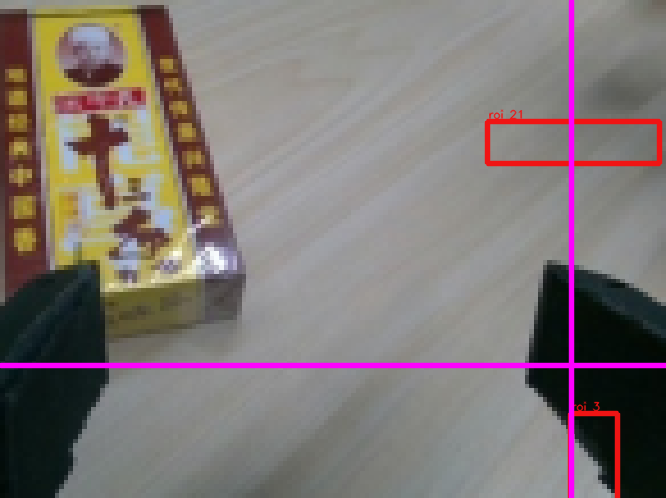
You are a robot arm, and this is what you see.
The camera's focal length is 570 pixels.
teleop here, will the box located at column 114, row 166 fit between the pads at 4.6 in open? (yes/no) Yes.
